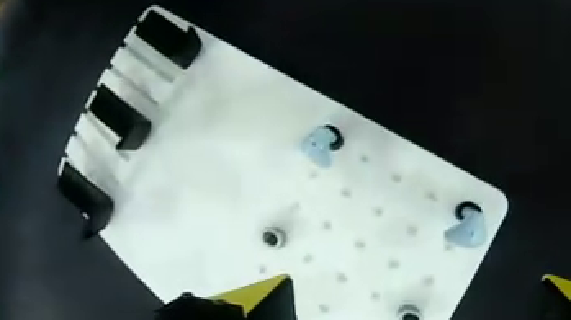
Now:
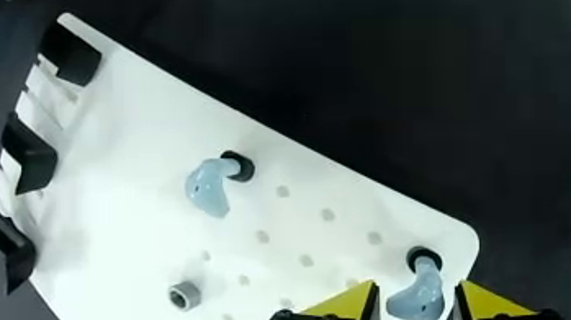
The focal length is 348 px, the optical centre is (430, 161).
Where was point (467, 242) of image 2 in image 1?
[499, 202]
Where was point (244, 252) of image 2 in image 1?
[329, 203]
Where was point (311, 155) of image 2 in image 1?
[388, 133]
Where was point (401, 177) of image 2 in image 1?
[453, 153]
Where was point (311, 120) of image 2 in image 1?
[387, 108]
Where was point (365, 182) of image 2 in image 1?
[427, 154]
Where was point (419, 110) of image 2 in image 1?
[467, 106]
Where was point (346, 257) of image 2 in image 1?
[408, 209]
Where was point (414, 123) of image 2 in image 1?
[463, 115]
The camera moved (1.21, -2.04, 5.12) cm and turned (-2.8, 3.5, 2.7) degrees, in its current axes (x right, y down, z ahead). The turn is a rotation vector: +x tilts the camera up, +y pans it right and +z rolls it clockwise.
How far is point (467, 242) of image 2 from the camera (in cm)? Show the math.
Match in image 1: (499, 202)
Lens distortion: small
With the camera's turn undone = (499, 202) rotated by (2.8, -3.5, -2.7) degrees = (478, 182)
Disparity in y = 182 - 242 = -60 px
Pixels from centre = 182 - 161 = 21 px
Depth = (focal length · move down - pixels from centre · move ahead) / disparity = (348 · (-2.04) - 21 · 5.12) / (-60) = (-709.92 - 107.52) / (-60) = -817.44 / (-60) = 13.6 cm
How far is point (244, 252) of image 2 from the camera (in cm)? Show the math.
Match in image 1: (329, 203)
Lens distortion: too large to triangulate
Depth by eye ≈ 12.1 cm
